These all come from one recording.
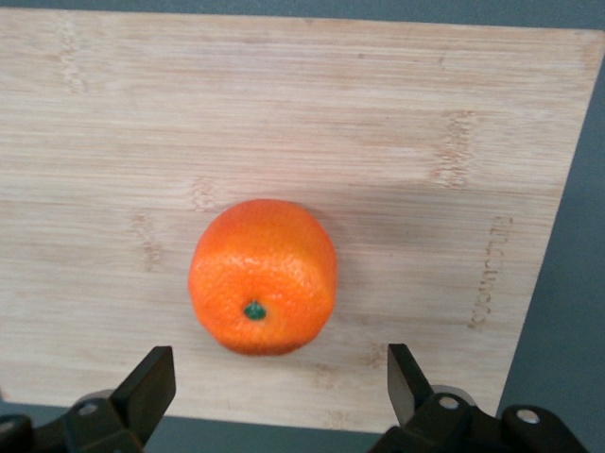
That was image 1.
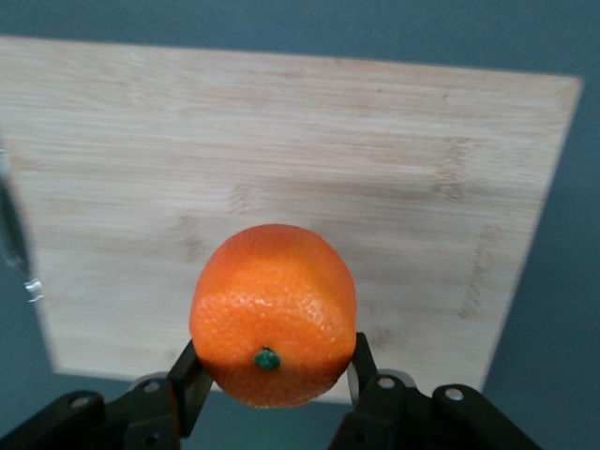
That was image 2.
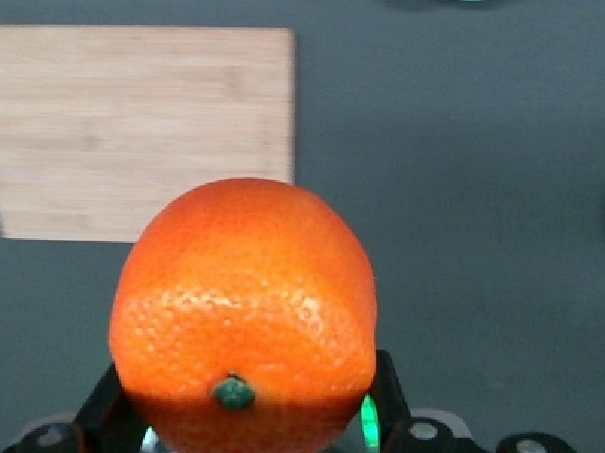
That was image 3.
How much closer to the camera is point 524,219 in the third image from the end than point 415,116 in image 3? 0.417 m
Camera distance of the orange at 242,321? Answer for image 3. 0.126 m
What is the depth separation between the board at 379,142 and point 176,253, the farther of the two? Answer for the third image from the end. 0.028 m
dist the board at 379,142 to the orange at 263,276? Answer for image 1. 0.085 m
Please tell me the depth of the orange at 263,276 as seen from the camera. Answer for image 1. 0.143 m
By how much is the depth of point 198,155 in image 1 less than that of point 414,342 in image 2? 0.072 m
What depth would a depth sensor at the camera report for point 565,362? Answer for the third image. 0.740 m
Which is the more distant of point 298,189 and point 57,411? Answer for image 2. point 298,189
